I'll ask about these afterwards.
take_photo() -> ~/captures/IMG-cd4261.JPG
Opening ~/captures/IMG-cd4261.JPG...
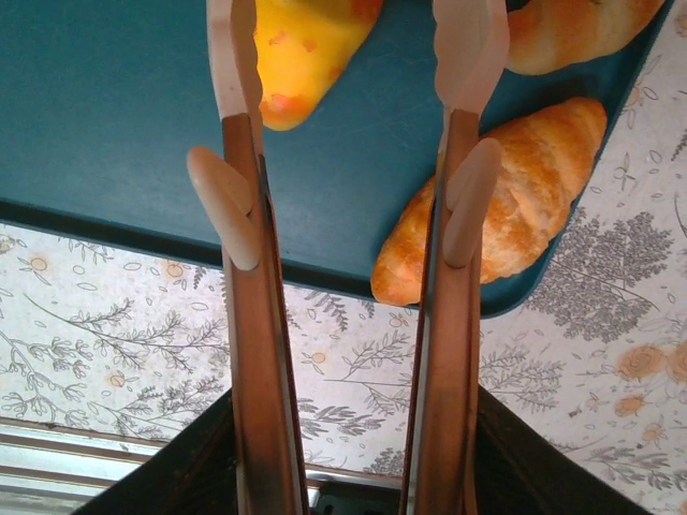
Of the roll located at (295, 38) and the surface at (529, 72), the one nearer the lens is the roll located at (295, 38).
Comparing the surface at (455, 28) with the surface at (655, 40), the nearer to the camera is the surface at (455, 28).
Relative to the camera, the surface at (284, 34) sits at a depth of 0.163 metres.
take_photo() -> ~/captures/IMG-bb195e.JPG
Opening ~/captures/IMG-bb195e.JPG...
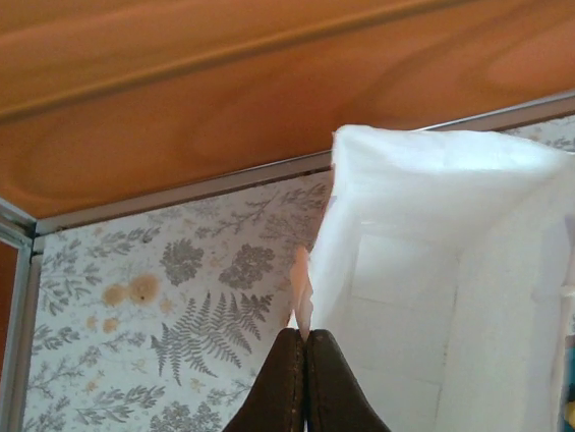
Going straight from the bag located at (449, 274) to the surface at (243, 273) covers 0.242 metres.
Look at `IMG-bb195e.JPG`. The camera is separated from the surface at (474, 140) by 0.239 metres.
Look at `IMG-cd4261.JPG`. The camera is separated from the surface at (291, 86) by 0.175 metres.
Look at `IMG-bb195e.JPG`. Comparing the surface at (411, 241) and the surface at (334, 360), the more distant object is the surface at (411, 241).
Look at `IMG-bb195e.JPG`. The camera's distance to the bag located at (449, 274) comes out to 0.407 metres.
